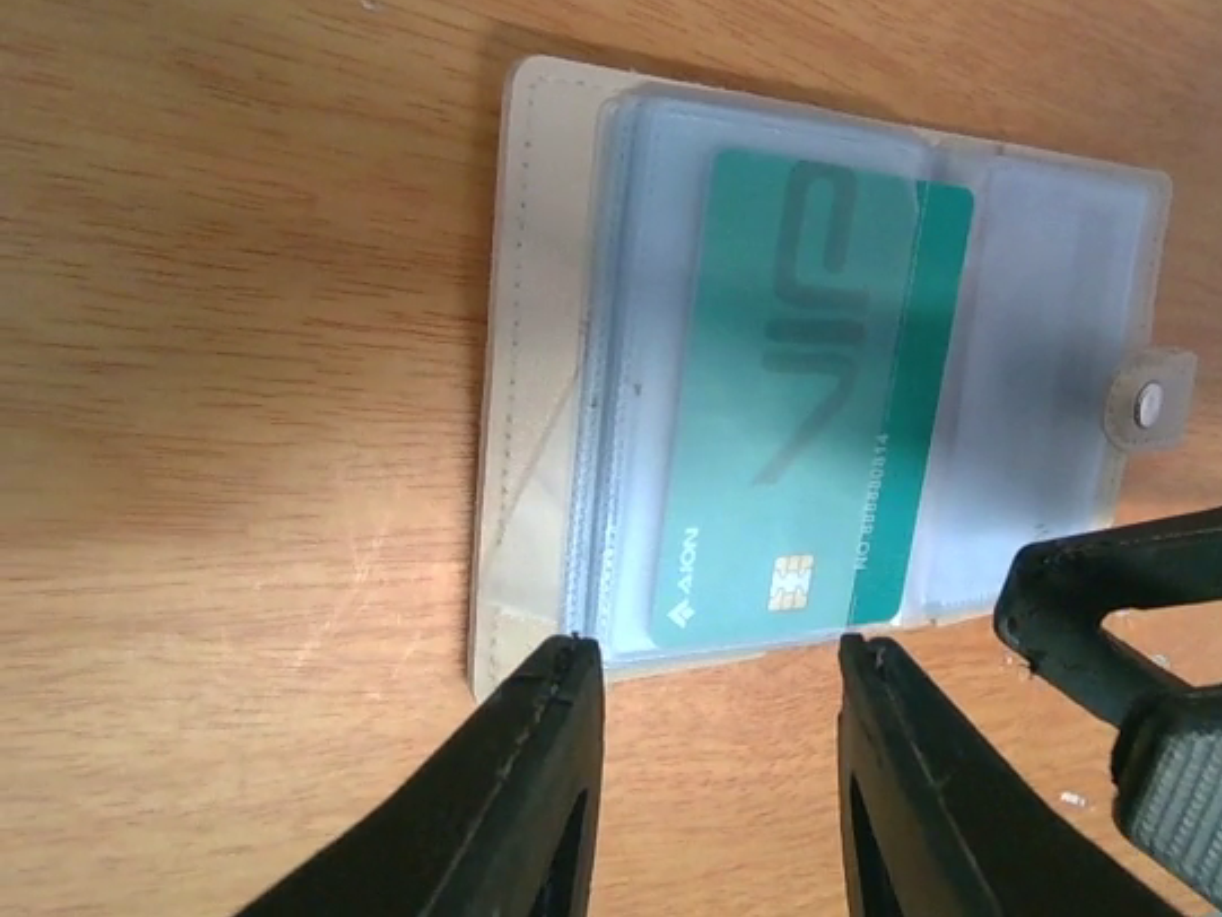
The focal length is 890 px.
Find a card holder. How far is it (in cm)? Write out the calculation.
Pixel: (1040, 290)
Endpoints: (823, 641), (855, 118)
Size in pixels = sqrt((855 - 823)^2 + (641 - 118)^2) = 524 px
Actual size ≈ 9.8 cm
Depth = focal length * actual size / size in pixels = 890 * 9.8 / 524 = 16.6 cm
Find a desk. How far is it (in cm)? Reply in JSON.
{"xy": [229, 177], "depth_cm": 11.7}
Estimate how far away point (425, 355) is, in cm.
13.4
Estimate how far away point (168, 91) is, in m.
0.11
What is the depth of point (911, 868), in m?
0.07
